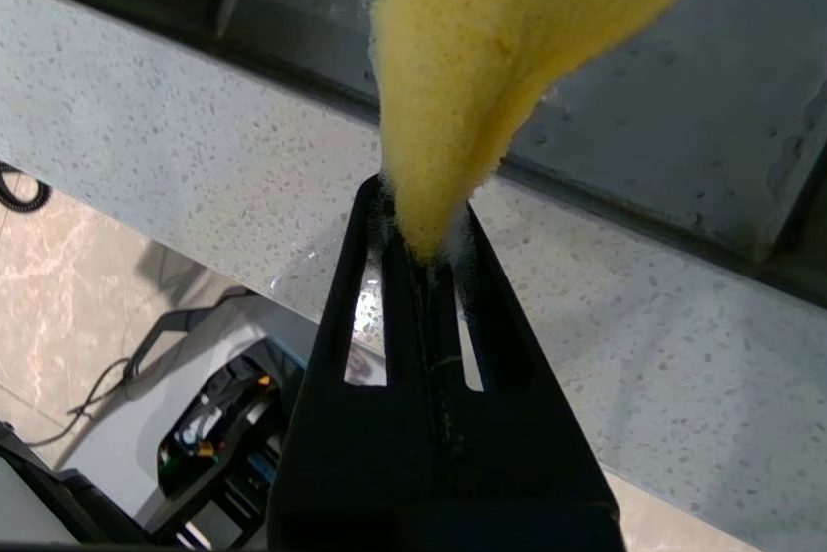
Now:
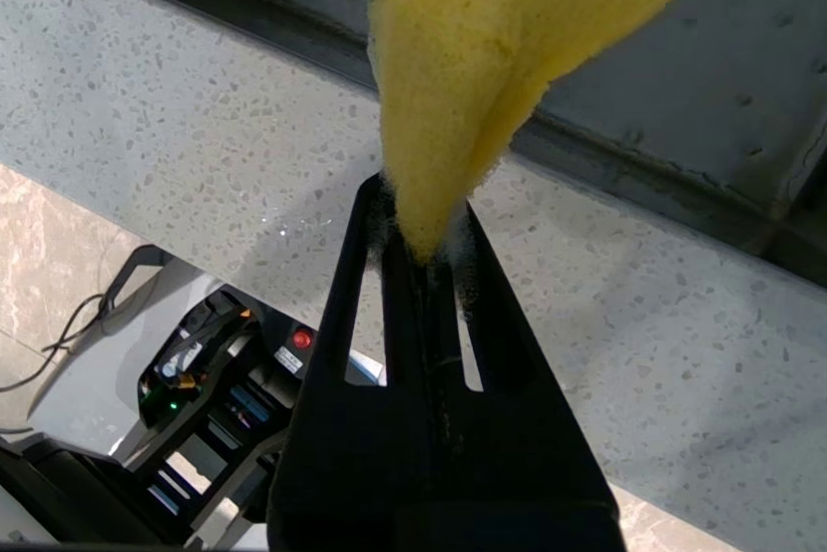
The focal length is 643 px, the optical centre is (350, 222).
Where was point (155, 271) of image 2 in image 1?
[179, 337]
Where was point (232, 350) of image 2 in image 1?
[251, 418]
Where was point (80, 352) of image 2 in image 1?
[102, 418]
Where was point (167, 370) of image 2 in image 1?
[186, 437]
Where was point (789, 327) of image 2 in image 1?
[748, 321]
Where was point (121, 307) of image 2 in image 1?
[144, 373]
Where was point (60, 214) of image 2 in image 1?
[88, 285]
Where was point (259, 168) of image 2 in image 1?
[294, 195]
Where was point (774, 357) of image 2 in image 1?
[738, 348]
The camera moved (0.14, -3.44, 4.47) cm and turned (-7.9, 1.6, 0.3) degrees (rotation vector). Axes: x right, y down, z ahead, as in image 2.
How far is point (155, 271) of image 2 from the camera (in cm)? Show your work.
Match in image 1: (179, 337)
Lens distortion: small
With the camera's turn undone = (179, 337) rotated by (7.9, -1.6, -0.3) degrees = (163, 249)
Shift in y = 249 - 271 = -22 px
Pixels from centre = 249 - 222 = 27 px
Depth = (focal length × move down - pixels from centre × move ahead) / shift = (643 × (-3.44) - 27 × 4.47) / (-22) = (-2211.92 - 120.69) / (-22) = -2332.61 / (-22) = 106.0 cm
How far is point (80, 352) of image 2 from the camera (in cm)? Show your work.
Match in image 1: (102, 418)
Lens distortion: small
With the camera's turn undone = (102, 418) rotated by (7.9, -1.6, -0.3) degrees = (90, 327)
Shift in y = 327 - 352 = -25 px
Pixels from centre = 327 - 222 = 105 px
Depth = (focal length × move down - pixels from centre × move ahead) / shift = (643 × (-3.44) - 105 × 4.47) / (-25) = (-2211.92 - 469.35) / (-25) = -2681.27 / (-25) = 107.3 cm
